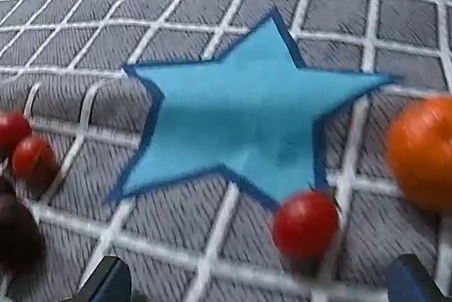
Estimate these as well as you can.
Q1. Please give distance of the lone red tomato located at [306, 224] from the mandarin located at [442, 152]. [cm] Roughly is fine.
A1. Approximately 5 centimetres.

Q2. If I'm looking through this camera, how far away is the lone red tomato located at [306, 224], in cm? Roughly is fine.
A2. Approximately 12 centimetres.

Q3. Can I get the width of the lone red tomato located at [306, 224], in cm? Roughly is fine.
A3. Approximately 2 centimetres.

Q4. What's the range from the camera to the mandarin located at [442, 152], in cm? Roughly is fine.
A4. Approximately 11 centimetres.

